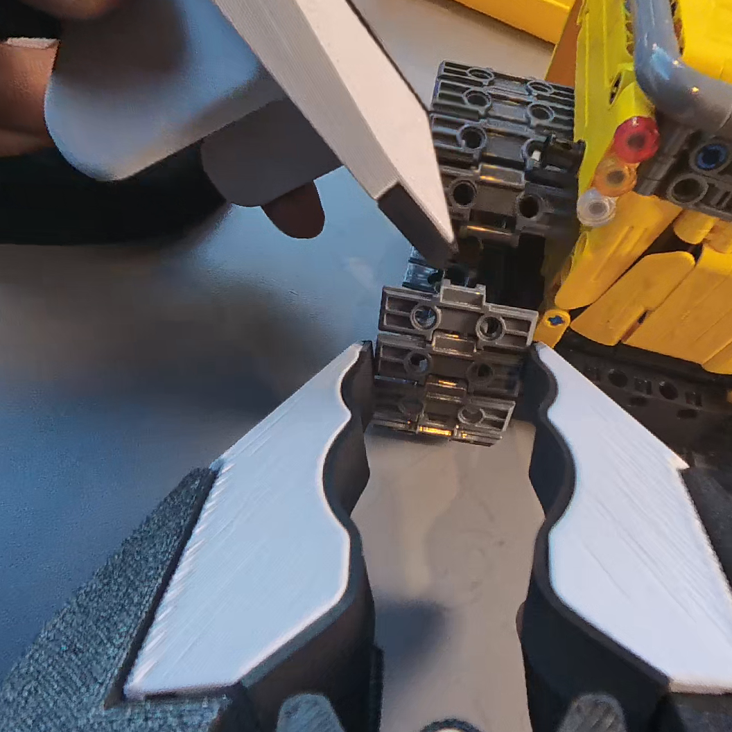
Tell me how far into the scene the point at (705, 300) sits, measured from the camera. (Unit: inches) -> Roughly 4.8 inches.
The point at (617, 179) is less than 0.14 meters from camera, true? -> Yes.
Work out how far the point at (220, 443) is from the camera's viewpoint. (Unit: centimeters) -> Roughly 17.5 centimeters.
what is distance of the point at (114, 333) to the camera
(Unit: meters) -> Roughly 0.192 meters.
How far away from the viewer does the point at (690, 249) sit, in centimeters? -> Roughly 11.6 centimeters.
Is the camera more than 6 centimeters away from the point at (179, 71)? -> Yes.
